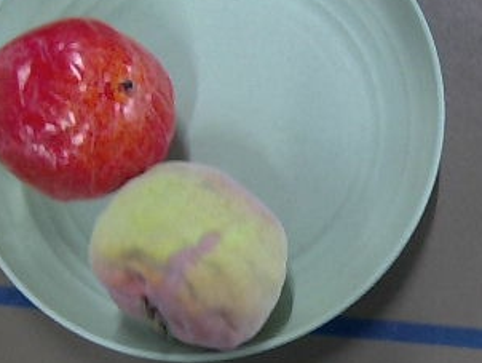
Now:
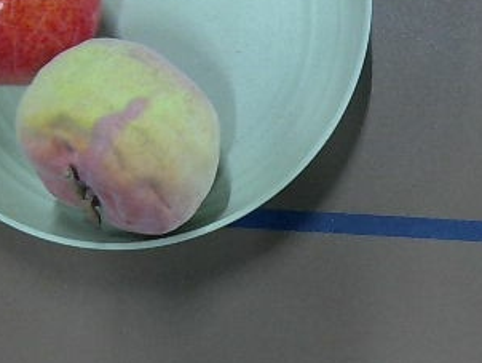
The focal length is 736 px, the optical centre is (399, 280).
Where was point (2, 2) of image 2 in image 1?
[82, 136]
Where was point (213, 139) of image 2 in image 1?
[281, 263]
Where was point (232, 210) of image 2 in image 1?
[295, 323]
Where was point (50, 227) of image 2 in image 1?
[113, 334]
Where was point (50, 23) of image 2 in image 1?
[127, 152]
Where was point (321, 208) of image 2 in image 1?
[383, 316]
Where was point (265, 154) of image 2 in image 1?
[330, 265]
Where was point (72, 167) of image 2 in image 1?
[144, 296]
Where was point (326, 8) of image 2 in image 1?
[394, 121]
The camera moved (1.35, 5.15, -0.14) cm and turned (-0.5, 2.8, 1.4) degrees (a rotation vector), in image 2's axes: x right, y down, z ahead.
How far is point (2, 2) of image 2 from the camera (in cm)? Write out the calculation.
Same point in image 1: (82, 136)
Lens distortion: small
Without the rotation = (82, 136) rotated by (0.5, -2.8, -1.4) degrees = (34, 134)
Shift in y = 134 − 2 = 132 px
Pixels from centre = 134 − 280 = -146 px
Depth = (focal length × move down − pixels from centre × move ahead) ÷ shift = (736 × 5.15 − (-146) × (-0.14)) ÷ 132 = (3790.4 − 20.44) ÷ 132 = 3769.96 ÷ 132 = 28.6 cm
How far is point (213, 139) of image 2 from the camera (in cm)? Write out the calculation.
Same point in image 1: (281, 263)
Lens distortion: small
Without the rotation = (281, 263) rotated by (0.5, -2.8, -1.4) degrees = (243, 260)
Shift in y = 260 − 139 = 121 px
Pixels from centre = 260 − 280 = -20 px
Depth = (focal length × move down − pixels from centre × move ahead) ÷ shift = (736 × 5.15 − (-20) × (-0.14)) ÷ 121 = (3790.4 − 2.8) ÷ 121 = 3787.6 ÷ 121 = 31.3 cm
